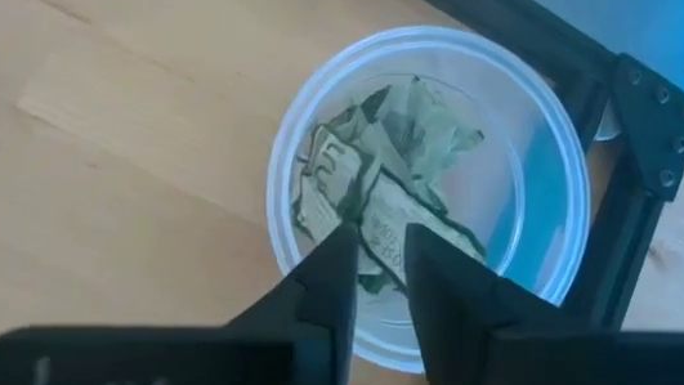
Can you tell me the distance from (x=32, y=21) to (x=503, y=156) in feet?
0.699

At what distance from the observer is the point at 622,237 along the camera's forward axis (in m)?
0.223

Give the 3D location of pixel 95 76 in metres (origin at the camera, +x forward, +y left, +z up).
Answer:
(0.188, 0.113, 0.053)

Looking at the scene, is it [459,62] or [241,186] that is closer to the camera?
[459,62]

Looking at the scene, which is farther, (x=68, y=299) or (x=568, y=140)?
(x=68, y=299)

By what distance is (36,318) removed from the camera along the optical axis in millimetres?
179

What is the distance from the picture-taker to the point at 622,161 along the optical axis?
226 millimetres

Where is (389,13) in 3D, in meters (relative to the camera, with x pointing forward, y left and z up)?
(0.219, -0.025, 0.095)

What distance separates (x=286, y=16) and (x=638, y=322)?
26.1 centimetres

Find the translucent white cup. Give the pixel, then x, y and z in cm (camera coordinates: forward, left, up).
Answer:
[532,206], at (16.0, -7.3, -0.5)

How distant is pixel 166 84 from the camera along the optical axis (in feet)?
0.636

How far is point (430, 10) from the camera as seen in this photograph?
0.735ft

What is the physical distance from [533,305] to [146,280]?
0.565ft

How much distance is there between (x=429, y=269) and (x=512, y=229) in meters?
0.094

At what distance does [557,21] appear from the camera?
0.725 feet

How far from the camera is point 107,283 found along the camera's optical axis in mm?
185

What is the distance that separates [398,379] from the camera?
8.25 inches

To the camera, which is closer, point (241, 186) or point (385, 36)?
point (385, 36)
